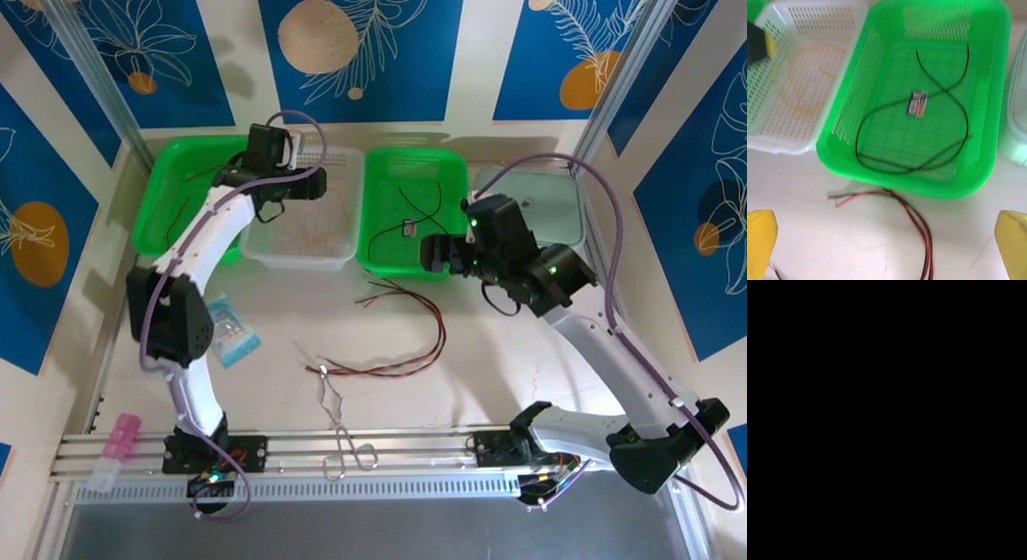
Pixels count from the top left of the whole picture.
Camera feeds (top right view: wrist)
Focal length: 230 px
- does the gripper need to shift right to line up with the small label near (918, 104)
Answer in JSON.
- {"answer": true}
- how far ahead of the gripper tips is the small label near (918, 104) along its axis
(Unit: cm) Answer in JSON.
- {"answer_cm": 37}
